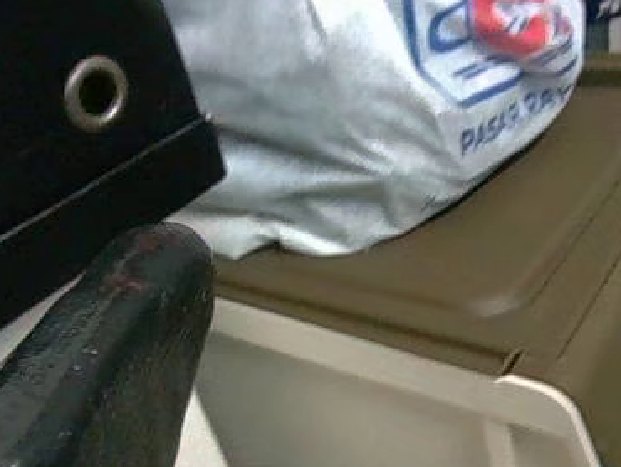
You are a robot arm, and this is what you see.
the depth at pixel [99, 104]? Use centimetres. 25.9
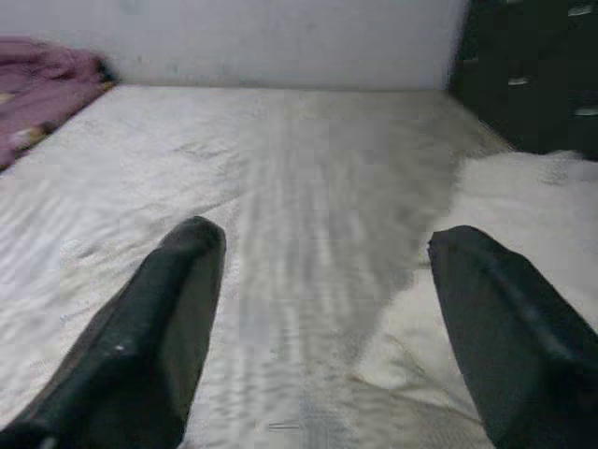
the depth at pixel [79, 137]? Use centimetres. 102.6
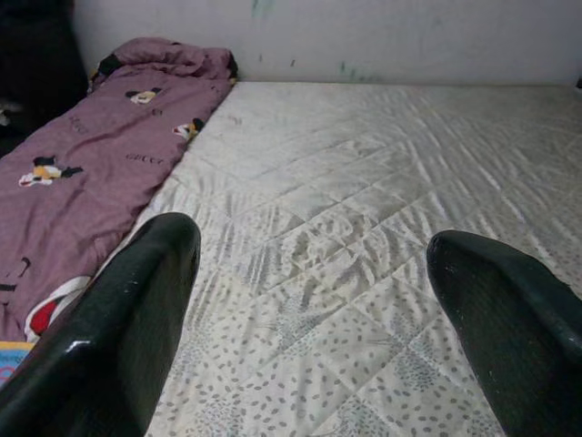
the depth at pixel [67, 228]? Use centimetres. 65.0
